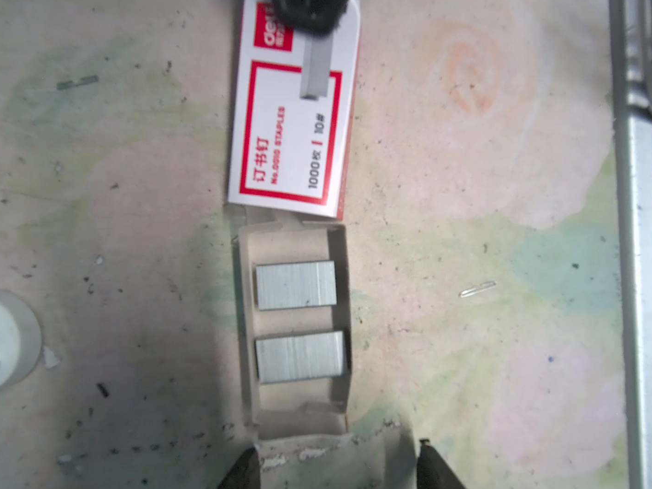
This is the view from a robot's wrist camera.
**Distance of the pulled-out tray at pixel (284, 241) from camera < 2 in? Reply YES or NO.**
NO

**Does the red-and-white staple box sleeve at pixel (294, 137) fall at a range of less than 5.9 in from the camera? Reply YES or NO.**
YES

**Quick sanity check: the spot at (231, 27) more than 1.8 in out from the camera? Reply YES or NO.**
YES

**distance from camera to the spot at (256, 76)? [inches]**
about 3.5 in

